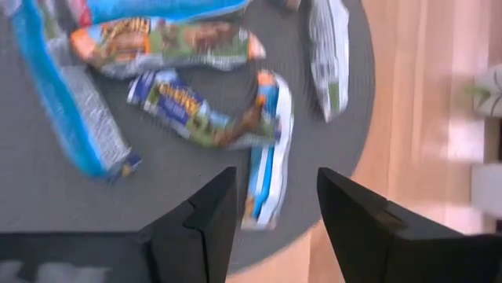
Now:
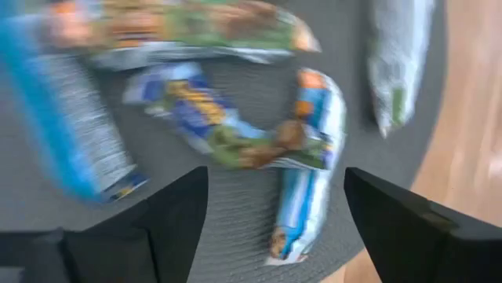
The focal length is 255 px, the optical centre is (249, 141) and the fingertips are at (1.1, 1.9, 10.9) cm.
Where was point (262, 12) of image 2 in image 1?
[223, 31]
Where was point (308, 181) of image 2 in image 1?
[269, 155]
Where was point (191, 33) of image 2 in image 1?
[170, 48]
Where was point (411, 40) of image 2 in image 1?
[334, 44]
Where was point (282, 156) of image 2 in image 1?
[246, 135]
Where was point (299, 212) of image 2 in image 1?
[263, 180]
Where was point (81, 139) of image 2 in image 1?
[91, 129]
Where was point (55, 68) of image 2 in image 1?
[70, 76]
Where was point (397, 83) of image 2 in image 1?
[331, 78]
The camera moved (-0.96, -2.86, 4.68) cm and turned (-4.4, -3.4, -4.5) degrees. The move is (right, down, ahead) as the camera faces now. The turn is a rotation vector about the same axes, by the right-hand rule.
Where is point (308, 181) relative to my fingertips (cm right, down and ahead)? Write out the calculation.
Match in image 1: (269, 155)
Lens distortion: small
With the camera's turn undone = (269, 155) rotated by (4.4, 3.4, 4.5) degrees = (284, 138)
Parallax in y = 138 - 181 = -43 px
Pixels from centre = 138 - 141 = -3 px
Depth = (focal length · move down - pixels from centre · move ahead) / parallax = (255 · (-2.86) - (-3) · 4.68) / (-43) = (-729.3 - (-14.04)) / (-43) = -715.26 / (-43) = 16.6 cm
Right of the camera = (x - centre x) · depth / focal length = (308 - 249) · 16.6 / 255 = 3.8 cm
Down from the camera = (y - centre y) · depth / focal length = (181 - 141) · 16.6 / 255 = 2.6 cm
From the fingertips = (right, down, depth) - fingertips = (3.8, 2.6, 16.6) - (1.1, 1.9, 10.9) = (2.7, 0.7, 5.7) cm
Between the fingers? no
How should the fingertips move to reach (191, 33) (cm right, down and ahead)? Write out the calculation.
Match in image 1: (170, 48)
Lens distortion: small
With the camera's turn undone = (170, 48) rotated by (4.4, 3.4, 4.5) degrees = (192, 21)
Parallax in y = 21 - 33 = -12 px
Pixels from centre = 21 - 141 = -120 px
Depth = (focal length · move down - pixels from centre · move ahead) / parallax = (255 · (-2.86) - (-120) · 4.68) / (-12) = (-729.3 - (-561.6)) / (-12) = -167.7 / (-12) = 14.0 cm
Right of the camera = (x - centre x) · depth / focal length = (191 - 249) · 14.0 / 255 = -3.2 cm
Down from the camera = (y - centre y) · depth / focal length = (33 - 141) · 14.0 / 255 = -5.9 cm
From the fingertips = (right, down, depth) - fingertips = (-3.2, -5.9, 14.0) - (1.1, 1.9, 10.9) = (-4.3, -7.8, 3.1) cm
Between the fingers? no
